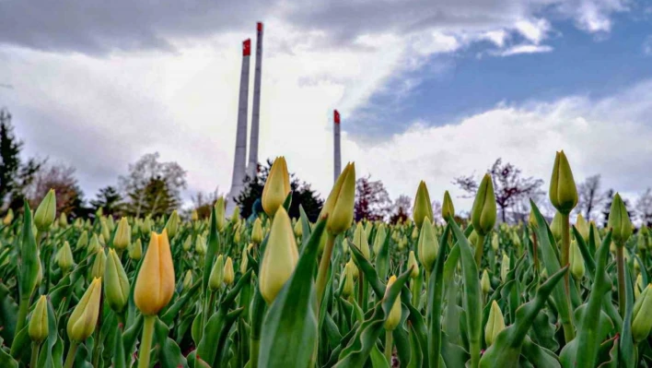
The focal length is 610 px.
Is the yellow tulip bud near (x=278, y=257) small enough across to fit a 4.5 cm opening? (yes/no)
yes
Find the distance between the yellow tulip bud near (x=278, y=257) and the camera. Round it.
approximately 39 cm
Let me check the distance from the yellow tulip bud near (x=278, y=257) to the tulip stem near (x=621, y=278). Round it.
approximately 46 cm
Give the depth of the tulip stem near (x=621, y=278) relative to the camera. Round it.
approximately 67 cm
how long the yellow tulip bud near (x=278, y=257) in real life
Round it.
approximately 6 cm
